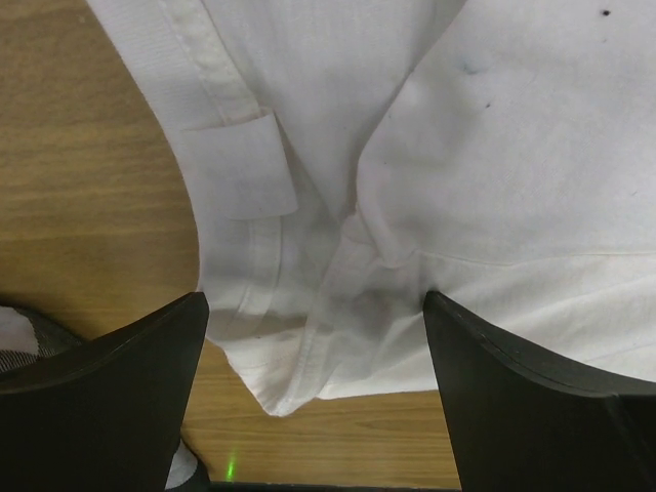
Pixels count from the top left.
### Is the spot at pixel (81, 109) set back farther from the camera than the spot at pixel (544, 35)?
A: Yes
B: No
A

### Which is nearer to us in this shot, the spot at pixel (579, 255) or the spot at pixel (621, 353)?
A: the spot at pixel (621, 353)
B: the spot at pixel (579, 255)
B

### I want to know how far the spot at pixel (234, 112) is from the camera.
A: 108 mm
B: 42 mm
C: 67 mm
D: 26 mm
A

